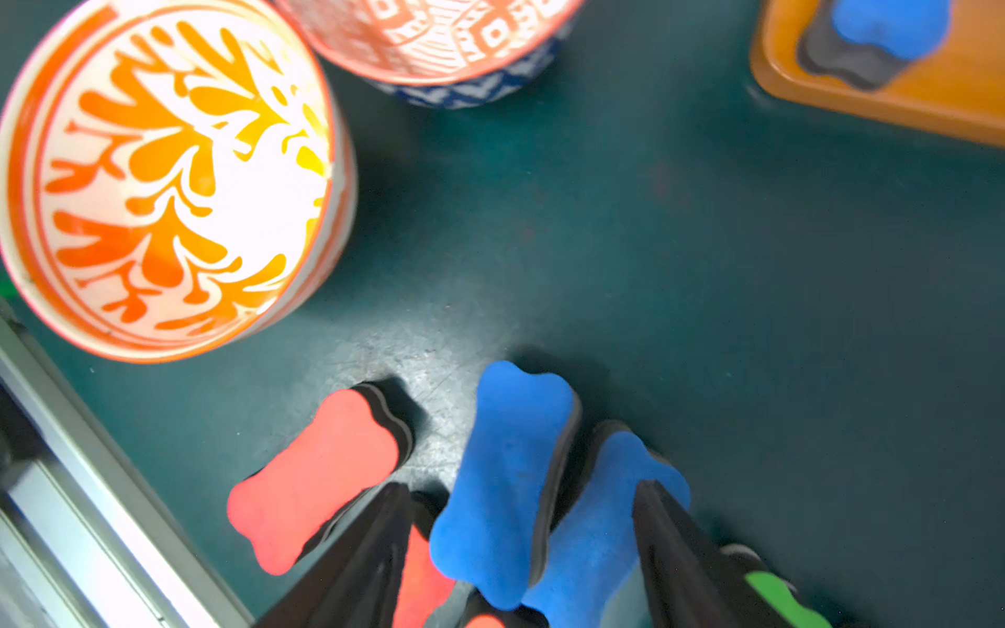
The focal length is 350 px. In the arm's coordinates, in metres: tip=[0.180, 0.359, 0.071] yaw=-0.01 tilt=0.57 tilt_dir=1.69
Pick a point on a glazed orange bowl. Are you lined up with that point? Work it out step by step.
Glazed orange bowl: pixel (179, 164)
Spot straight below the gripper: (529, 471)
Error right in the image ≈ -0.141 m
Error up in the image ≈ 0.109 m
Image right, in the arm's axes = (cos(yaw), sin(yaw)) = (cos(-0.01), sin(-0.01)) = (1.000, -0.010)
Image up, in the arm's axes = (-sin(yaw), cos(yaw)) = (0.010, 1.000)
Move = error right × image right + error up × image up = -0.141 × (1.000, -0.010) + 0.109 × (0.010, 1.000) = (-0.140, 0.110) m
Goal = tip + move = (0.180, 0.359) + (-0.140, 0.110) = (0.040, 0.469) m
Distance to move = √((-0.140)² + 0.110²) = 0.178 m
Lined up (within 0.02 m)? 0.178 ≥ 0.02, so no
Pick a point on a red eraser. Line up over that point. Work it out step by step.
Red eraser: pixel (354, 446)
Spot straight below the gripper: (529, 471)
Error right in the image ≈ -0.071 m
Error up in the image ≈ 0.004 m
Image right, in the arm's axes = (cos(yaw), sin(yaw)) = (cos(-0.01), sin(-0.01)) = (1.000, -0.010)
Image up, in the arm's axes = (-sin(yaw), cos(yaw)) = (0.010, 1.000)
Move = error right × image right + error up × image up = -0.071 × (1.000, -0.010) + 0.004 × (0.010, 1.000) = (-0.071, 0.005) m
Goal = tip + move = (0.180, 0.359) + (-0.071, 0.005) = (0.109, 0.364) m
Distance to move = √((-0.071)² + 0.005²) = 0.071 m
Already lined up (within 0.02 m)? 0.071 ≥ 0.02, so no
